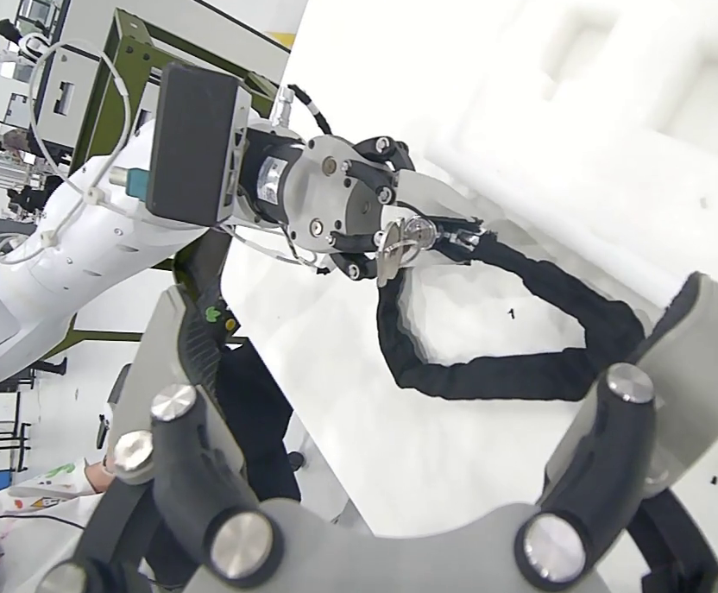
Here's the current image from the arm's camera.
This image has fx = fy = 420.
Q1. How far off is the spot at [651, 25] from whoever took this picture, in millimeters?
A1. 187 millimeters

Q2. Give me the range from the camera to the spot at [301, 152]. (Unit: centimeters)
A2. 23.9 centimeters

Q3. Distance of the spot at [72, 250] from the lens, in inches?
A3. 13.7 inches

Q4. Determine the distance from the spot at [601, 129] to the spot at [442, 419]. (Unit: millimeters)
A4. 243 millimeters

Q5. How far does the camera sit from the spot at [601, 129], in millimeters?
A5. 208 millimeters

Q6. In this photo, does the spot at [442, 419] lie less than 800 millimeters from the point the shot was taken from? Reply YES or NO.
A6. YES

